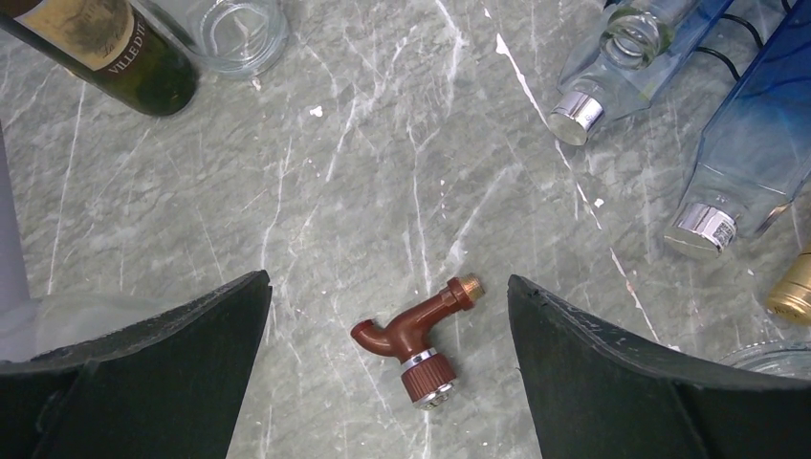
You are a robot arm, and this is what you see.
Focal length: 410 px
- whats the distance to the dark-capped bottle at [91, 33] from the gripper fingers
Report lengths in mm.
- 313 millimetres
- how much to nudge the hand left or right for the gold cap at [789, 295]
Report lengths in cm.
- right by 25.3 centimetres
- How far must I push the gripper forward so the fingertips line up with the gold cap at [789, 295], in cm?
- 5.6 centimetres
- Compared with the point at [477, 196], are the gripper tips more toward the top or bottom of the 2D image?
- bottom
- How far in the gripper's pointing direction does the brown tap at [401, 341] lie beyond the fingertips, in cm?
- 5.1 centimetres
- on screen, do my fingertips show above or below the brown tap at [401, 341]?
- above
